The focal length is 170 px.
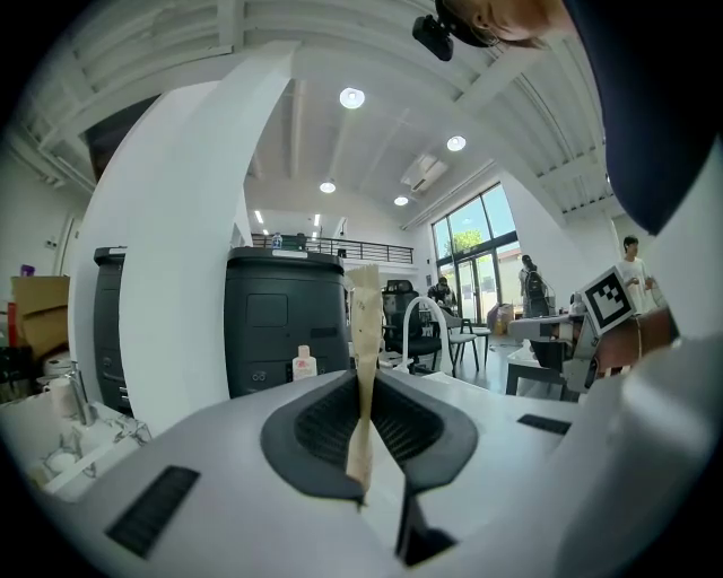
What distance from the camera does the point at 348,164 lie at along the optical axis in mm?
4799

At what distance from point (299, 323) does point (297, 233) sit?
5.872 metres

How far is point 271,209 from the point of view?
5105mm

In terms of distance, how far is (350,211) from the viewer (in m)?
5.951

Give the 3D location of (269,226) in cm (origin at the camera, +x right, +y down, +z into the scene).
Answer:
(-322.2, -220.8, 534.0)

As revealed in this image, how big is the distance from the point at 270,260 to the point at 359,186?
6357 mm

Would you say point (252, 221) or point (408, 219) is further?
point (408, 219)

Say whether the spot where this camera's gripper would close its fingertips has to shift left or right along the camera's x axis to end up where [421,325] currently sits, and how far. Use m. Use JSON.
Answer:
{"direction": "right", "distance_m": 0.697}

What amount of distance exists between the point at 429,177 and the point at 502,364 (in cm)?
543.9

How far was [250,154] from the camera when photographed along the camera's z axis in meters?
0.521

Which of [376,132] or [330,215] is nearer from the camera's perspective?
[376,132]

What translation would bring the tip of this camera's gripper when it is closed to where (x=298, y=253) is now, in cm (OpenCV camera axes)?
(-24.0, -18.7, 49.2)

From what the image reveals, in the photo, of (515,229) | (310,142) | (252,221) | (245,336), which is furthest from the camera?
(252,221)

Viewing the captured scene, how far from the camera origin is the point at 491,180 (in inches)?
144.08

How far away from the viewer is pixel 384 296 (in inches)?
75.90

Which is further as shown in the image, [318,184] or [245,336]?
[318,184]

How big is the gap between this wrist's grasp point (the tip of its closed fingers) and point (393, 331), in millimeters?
1822

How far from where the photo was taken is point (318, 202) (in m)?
5.550

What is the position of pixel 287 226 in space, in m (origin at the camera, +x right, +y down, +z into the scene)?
(-2.608, -2.222, 5.520)

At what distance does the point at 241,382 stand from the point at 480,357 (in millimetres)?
2864

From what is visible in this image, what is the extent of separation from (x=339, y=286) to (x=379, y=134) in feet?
17.275

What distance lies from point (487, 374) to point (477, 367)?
5.69 inches

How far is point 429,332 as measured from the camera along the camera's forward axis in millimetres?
1933

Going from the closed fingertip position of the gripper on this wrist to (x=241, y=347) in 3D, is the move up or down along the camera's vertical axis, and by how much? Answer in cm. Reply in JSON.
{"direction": "down", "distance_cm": 15.3}

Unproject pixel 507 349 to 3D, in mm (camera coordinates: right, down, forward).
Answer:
(2553, 1053, 2359)

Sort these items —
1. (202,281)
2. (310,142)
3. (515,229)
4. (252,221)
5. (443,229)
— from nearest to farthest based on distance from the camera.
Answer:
(202,281), (515,229), (310,142), (252,221), (443,229)

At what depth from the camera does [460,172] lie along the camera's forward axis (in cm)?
415.4
